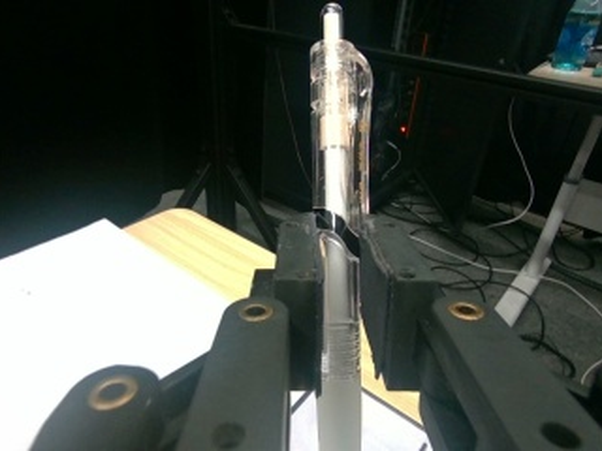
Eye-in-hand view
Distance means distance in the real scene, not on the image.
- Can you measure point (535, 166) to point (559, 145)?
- About 4.5 inches apart.
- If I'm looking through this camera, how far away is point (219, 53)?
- Point (219, 53) sits about 42.7 inches away.
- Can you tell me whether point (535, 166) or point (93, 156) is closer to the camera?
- Point (93, 156) is nearer.
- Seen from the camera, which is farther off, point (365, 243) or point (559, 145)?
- point (559, 145)
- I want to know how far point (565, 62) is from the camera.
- Point (565, 62) sits about 36.1 inches away.
